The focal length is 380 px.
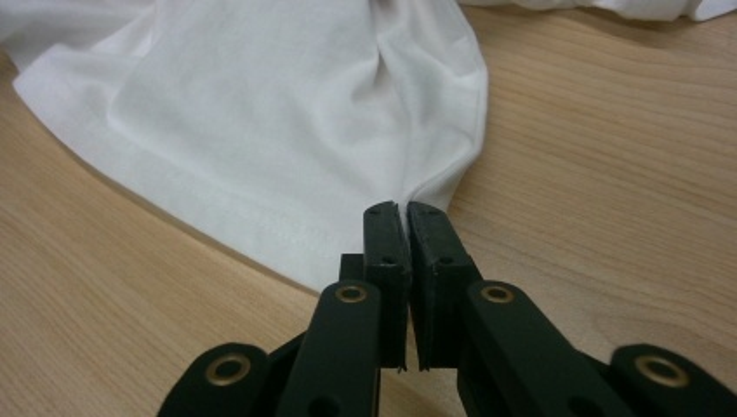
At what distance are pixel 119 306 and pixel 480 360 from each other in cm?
13.1

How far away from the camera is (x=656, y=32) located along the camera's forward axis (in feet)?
0.557

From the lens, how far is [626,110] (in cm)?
15.1

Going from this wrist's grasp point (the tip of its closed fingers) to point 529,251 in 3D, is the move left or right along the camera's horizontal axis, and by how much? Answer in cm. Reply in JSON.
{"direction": "right", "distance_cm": 4.6}

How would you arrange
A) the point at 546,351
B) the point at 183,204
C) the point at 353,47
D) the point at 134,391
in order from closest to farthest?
the point at 546,351, the point at 134,391, the point at 183,204, the point at 353,47

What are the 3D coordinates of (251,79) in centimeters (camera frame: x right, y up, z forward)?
(-5.4, 6.0, 17.6)

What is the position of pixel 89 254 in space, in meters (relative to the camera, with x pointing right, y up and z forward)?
(-0.110, -0.019, 0.149)

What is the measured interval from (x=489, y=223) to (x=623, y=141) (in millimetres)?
64

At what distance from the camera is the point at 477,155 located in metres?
0.141

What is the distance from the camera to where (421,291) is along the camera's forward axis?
0.260ft

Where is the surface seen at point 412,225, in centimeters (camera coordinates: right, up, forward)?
(1.1, -0.4, 9.4)

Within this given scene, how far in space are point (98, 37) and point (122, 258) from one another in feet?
0.483

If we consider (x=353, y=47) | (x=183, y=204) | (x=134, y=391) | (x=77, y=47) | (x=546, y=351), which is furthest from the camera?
(x=77, y=47)

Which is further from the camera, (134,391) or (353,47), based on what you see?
(353,47)

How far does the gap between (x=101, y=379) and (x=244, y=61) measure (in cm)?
14.2

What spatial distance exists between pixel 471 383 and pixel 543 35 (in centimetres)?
16.9

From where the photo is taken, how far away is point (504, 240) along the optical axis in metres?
0.132

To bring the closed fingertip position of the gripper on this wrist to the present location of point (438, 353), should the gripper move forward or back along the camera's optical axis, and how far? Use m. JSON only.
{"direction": "back", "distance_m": 0.038}

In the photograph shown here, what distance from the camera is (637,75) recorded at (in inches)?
6.27

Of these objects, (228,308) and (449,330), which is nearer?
(449,330)

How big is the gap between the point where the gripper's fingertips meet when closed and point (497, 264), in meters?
0.041

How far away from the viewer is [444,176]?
0.127 m

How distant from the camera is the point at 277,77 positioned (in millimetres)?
174

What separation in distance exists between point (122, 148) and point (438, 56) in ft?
0.490

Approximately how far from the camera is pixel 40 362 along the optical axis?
0.130m

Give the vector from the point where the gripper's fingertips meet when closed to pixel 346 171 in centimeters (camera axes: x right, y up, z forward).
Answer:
(-1.7, 2.1, 3.1)
